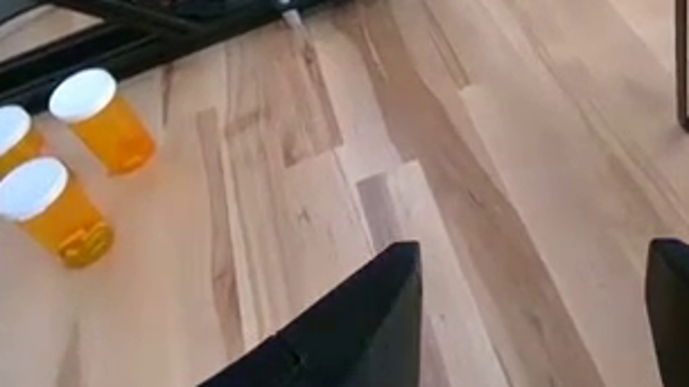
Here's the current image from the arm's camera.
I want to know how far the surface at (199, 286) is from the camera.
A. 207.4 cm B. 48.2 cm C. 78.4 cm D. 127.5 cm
B. 48.2 cm

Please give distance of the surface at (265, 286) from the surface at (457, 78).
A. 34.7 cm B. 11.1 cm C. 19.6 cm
C. 19.6 cm

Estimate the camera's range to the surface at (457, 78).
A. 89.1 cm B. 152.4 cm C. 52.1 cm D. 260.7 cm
C. 52.1 cm

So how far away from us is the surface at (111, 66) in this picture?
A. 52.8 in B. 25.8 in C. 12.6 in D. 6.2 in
B. 25.8 in

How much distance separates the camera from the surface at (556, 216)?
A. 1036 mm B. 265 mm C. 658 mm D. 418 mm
D. 418 mm

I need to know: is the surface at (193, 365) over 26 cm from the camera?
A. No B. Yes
B. Yes

